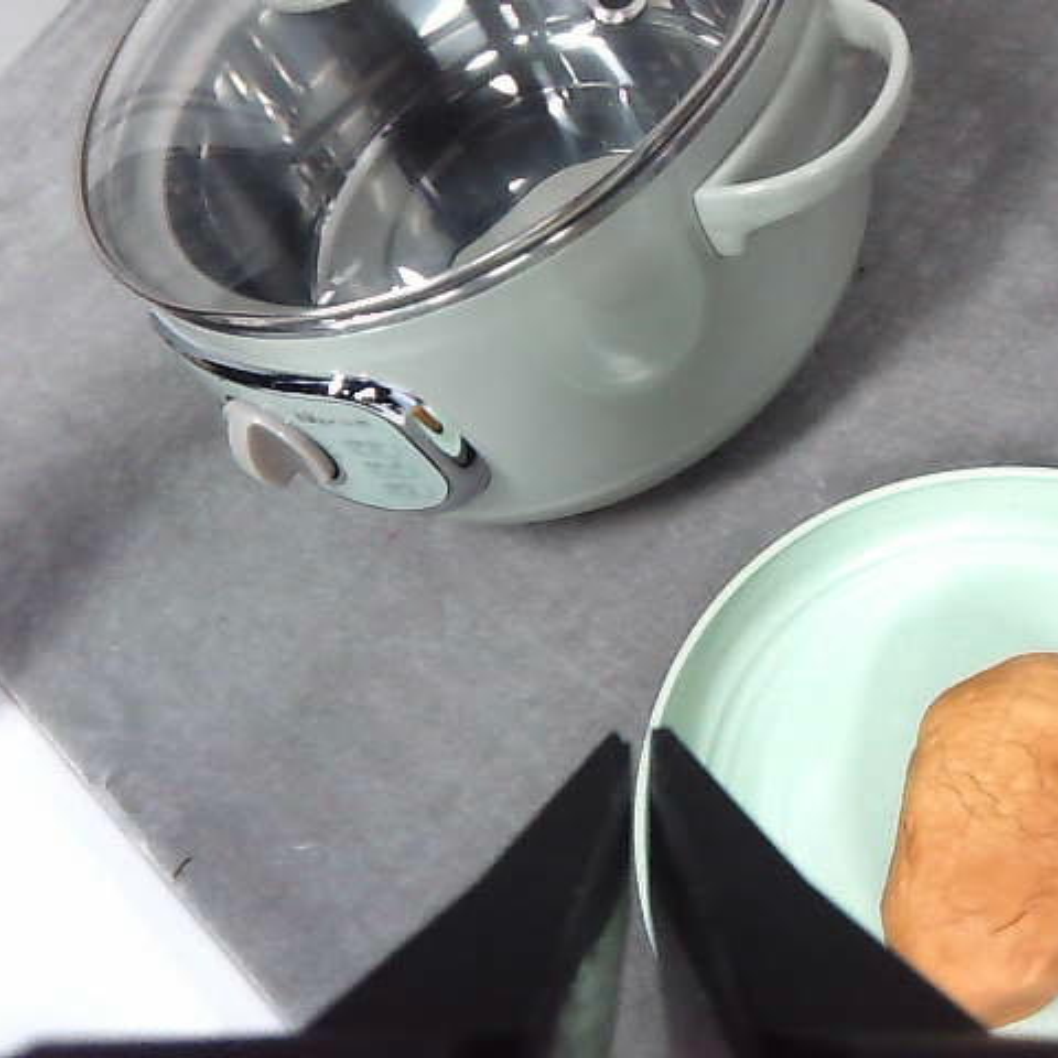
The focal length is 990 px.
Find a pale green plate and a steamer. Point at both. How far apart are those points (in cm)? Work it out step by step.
Pale green plate: pixel (838, 662), depth ≈ 31.2 cm
Steamer: pixel (576, 311), depth ≈ 26.3 cm
Offset across the image ≈ 12.7 cm
Depth offset = 31.2 - 26.3 = 4.9 cm
Distance = sqrt(offset across the image^2 + depth offset^2) = sqrt(12.7^2 + 4.9^2) = 13.6 cm
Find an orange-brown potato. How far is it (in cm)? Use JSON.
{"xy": [1015, 829], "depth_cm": 22.6}
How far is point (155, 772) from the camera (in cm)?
38.5
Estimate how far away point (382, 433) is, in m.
0.288
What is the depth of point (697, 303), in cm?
28.0
